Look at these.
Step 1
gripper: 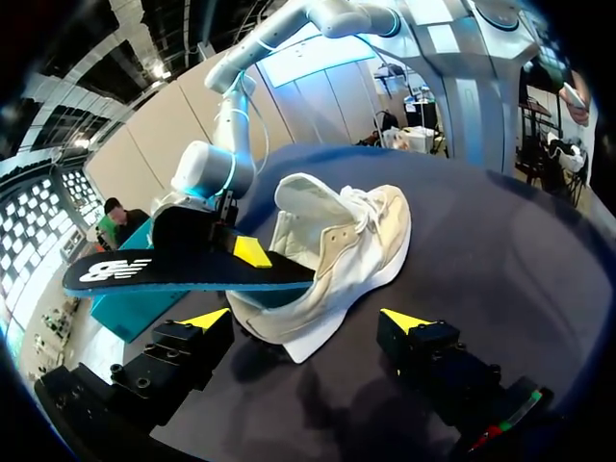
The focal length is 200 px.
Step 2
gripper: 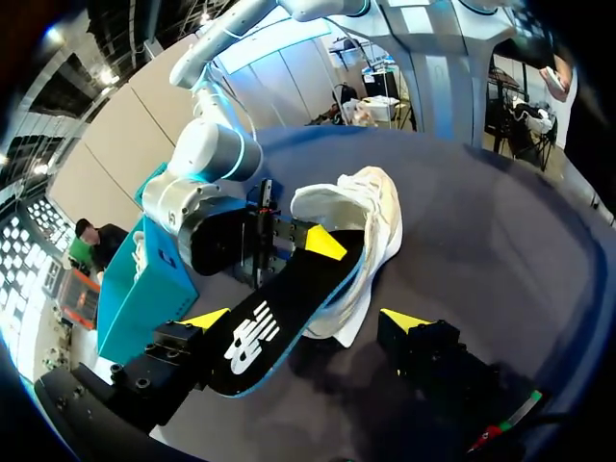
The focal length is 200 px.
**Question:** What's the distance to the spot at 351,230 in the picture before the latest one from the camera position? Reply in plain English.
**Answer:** Looks like 194 mm.

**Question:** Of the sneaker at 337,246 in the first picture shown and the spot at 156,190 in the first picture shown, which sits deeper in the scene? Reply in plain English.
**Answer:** It would be the spot at 156,190 in the first picture shown.

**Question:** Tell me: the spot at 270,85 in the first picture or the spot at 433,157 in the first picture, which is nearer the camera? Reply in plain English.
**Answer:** The spot at 433,157 in the first picture, I think.

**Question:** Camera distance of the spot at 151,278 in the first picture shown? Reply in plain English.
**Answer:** Close to 97 mm.

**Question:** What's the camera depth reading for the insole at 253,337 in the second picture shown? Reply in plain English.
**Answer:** Around 105 mm.

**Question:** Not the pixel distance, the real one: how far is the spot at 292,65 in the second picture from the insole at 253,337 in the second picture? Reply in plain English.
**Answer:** I get 2783 mm.

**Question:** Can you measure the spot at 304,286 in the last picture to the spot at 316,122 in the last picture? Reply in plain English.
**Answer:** My estimate is 2794 mm.

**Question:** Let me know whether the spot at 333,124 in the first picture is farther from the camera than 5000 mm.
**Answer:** no

